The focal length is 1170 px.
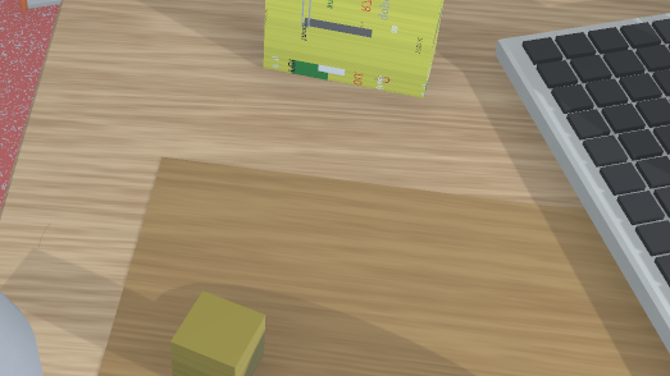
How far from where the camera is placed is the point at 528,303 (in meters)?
0.529

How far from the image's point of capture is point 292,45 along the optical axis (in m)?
0.609

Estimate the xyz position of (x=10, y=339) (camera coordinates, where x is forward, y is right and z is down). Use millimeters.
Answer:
(314, -88, 41)

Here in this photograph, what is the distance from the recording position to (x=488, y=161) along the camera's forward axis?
0.589 metres

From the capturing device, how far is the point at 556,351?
1.681 feet

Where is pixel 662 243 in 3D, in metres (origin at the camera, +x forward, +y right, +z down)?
(0.536, 0.148, 0.025)

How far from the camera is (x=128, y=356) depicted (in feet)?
1.621

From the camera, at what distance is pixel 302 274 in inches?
20.91

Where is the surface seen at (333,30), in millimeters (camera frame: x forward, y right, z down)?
(596, -1, -80)

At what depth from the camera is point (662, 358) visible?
1.685 feet

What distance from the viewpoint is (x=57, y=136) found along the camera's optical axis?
1.905 ft

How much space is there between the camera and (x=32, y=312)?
506 mm
